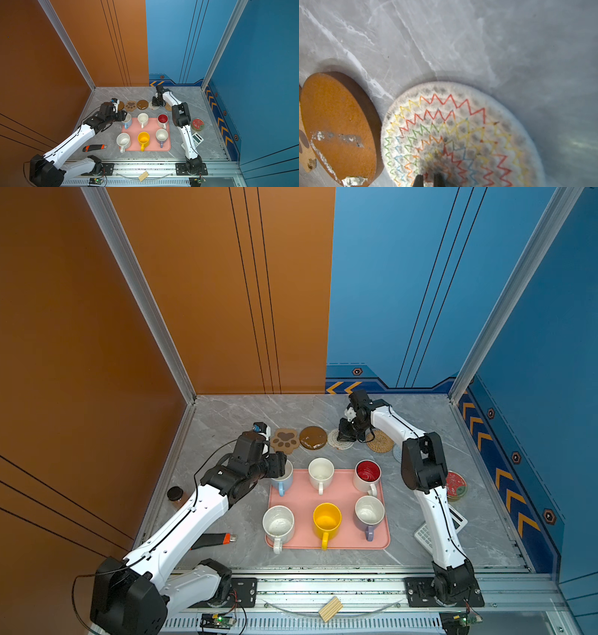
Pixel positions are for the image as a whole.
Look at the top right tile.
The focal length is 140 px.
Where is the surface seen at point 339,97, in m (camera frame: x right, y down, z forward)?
(-0.089, 0.003, 0.105)

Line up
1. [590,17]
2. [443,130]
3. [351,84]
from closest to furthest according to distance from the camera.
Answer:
[590,17]
[443,130]
[351,84]

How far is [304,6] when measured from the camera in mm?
115

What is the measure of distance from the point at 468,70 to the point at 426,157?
0.06 metres

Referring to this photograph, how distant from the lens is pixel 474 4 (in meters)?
0.07

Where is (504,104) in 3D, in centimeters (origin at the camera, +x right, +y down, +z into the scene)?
(2.8, 0.5, 7.7)

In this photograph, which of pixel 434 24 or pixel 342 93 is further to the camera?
pixel 342 93

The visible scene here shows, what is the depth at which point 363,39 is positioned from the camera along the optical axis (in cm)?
9.9

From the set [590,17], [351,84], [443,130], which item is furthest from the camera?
[351,84]

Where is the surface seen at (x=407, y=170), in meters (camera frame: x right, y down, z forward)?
(-0.031, 0.054, 0.101)

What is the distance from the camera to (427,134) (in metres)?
0.09

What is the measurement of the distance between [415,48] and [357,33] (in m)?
0.05

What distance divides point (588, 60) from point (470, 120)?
5.2cm

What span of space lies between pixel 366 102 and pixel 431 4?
0.08 meters

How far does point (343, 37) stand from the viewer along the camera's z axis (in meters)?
0.11

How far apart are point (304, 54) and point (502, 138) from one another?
191 mm

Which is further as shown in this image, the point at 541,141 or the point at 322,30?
the point at 322,30

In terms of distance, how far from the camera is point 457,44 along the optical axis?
79mm

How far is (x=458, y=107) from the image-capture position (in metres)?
0.08

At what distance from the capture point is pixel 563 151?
0.236 feet

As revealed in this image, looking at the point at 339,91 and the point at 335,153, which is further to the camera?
the point at 335,153

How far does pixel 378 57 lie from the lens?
98 mm

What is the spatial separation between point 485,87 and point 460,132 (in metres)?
0.03
